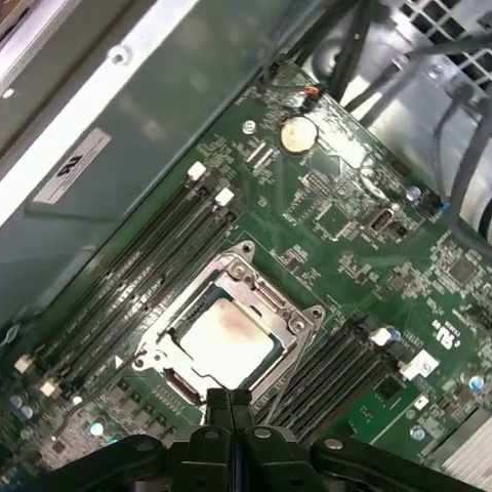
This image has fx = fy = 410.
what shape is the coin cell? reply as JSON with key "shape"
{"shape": "round"}
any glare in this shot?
yes, bright glare on some shiny parts
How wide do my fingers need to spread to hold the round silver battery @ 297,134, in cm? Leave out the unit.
2.0
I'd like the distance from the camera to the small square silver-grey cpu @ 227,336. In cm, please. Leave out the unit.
23.2
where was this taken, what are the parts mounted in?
Inside an open metal computer chassis, with the parts mounted on a motherboard.
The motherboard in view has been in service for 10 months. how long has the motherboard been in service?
10 months
